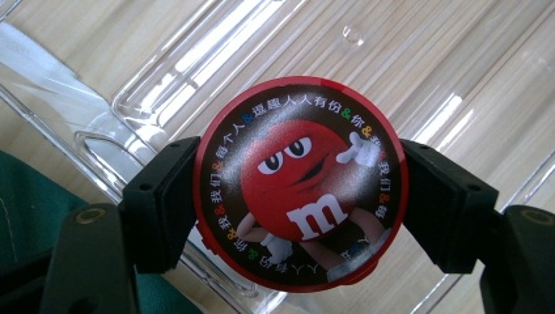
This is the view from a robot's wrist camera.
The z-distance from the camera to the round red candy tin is 3 inches.
